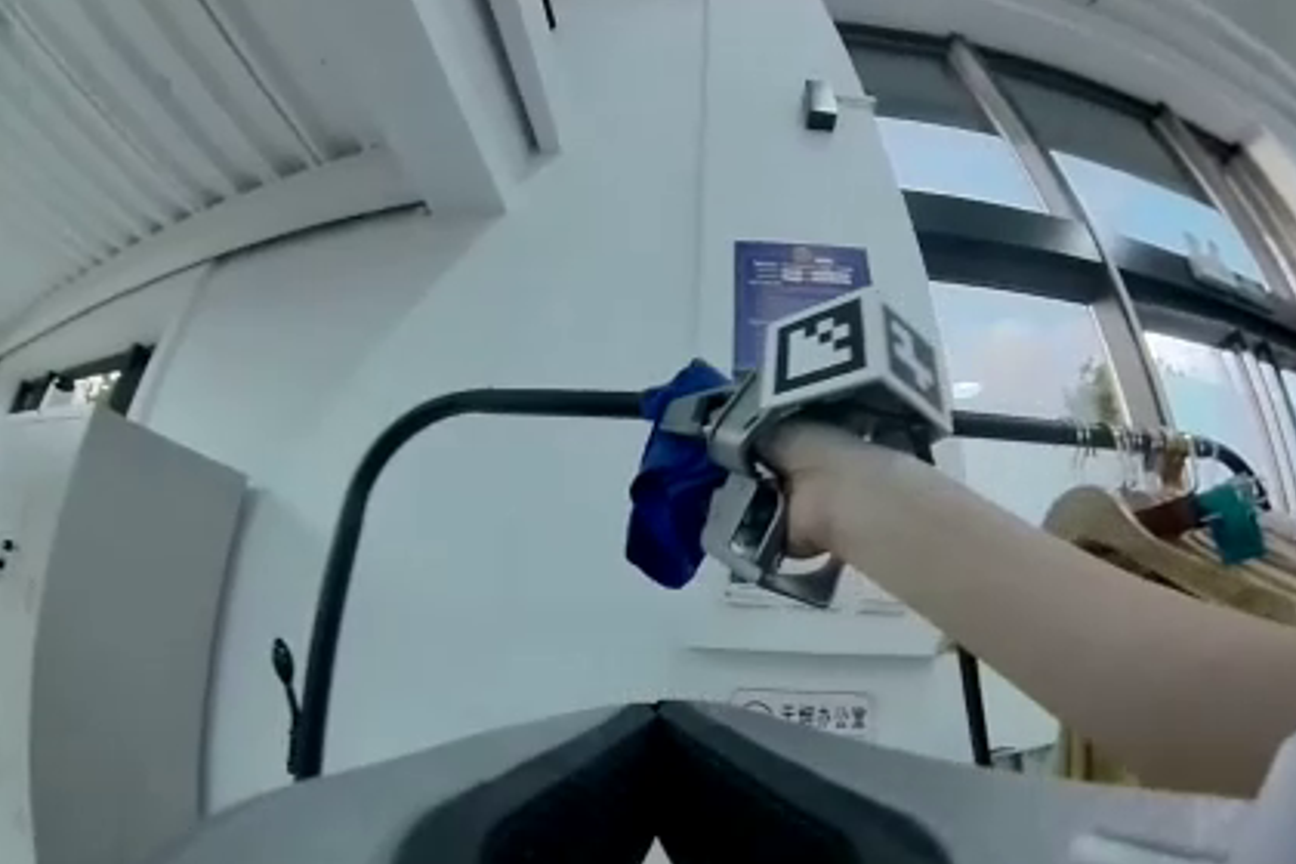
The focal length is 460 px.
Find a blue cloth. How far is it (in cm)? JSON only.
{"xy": [674, 482], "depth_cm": 33.0}
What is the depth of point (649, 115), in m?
1.193
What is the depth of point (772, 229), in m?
0.980
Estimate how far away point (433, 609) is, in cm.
80.7
